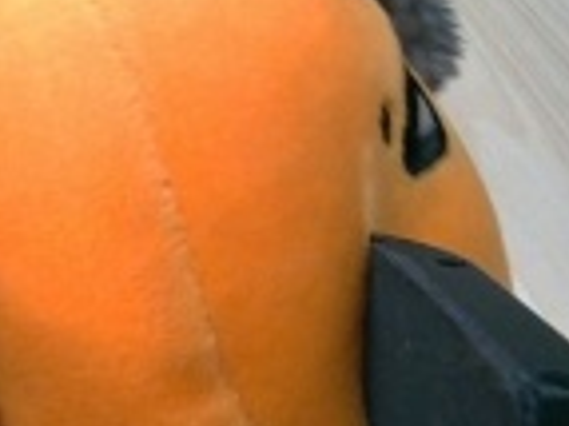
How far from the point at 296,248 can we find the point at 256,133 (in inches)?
0.48

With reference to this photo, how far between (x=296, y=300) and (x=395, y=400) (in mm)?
14

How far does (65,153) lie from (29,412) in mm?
27

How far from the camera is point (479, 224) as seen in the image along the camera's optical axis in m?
0.139

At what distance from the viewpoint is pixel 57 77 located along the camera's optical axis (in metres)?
0.086

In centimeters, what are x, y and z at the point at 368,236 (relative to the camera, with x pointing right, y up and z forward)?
(0.8, -0.3, 9.9)

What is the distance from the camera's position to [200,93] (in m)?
0.087

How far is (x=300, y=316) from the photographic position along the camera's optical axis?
9.0 cm

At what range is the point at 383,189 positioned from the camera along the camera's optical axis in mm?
105

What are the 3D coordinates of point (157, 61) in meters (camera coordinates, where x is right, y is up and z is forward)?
(-0.013, 0.015, 0.087)

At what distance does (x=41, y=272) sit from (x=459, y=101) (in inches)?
8.63

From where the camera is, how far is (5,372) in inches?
3.38

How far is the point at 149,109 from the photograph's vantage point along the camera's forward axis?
8.6cm

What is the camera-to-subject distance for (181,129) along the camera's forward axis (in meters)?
0.086

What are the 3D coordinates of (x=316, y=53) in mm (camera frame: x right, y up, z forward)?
(3, 17, 94)

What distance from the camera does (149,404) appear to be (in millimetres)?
84

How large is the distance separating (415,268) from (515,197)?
0.177 meters
